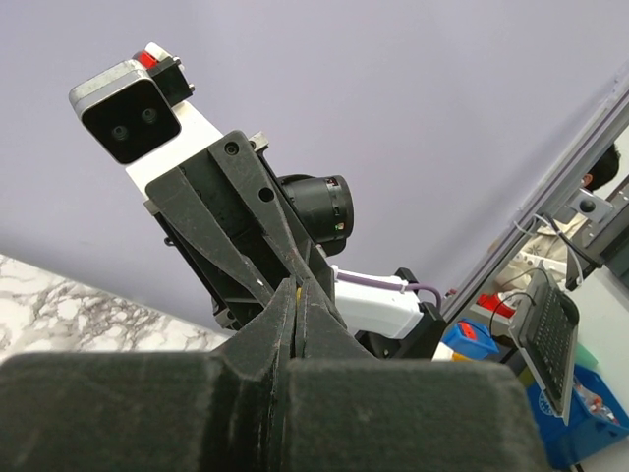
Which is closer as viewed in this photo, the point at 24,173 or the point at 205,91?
the point at 205,91

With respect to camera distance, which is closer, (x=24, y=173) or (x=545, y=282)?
(x=24, y=173)

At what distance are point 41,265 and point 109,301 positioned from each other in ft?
0.560

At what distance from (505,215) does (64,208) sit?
2.921ft

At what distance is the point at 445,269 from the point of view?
2.657 feet

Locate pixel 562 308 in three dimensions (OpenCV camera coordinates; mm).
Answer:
(588, 162, 913)

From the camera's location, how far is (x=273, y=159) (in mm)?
697

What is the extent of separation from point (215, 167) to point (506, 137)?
23.61 inches

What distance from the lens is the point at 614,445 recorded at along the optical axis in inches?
80.06

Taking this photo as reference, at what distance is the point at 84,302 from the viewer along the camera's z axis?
80.1 centimetres

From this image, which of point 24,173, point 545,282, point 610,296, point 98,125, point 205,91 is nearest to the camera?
point 98,125

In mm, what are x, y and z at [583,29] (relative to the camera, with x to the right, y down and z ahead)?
(393, -311, 562)

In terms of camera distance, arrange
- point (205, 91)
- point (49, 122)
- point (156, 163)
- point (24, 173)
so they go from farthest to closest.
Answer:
point (24, 173) > point (49, 122) > point (205, 91) > point (156, 163)

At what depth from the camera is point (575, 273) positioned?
0.579 m

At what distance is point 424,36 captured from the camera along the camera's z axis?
577 mm

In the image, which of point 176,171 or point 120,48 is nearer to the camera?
point 176,171

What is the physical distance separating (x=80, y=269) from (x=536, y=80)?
0.969 m

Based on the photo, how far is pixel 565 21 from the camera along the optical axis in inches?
21.93

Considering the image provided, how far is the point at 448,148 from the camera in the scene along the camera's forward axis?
670 mm

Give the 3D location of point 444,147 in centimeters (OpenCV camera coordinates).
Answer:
(22.2, -16.3, 66.8)

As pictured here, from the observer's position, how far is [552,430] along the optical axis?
204.3 cm

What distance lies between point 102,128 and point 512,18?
59.9 cm

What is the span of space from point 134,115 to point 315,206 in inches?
5.90
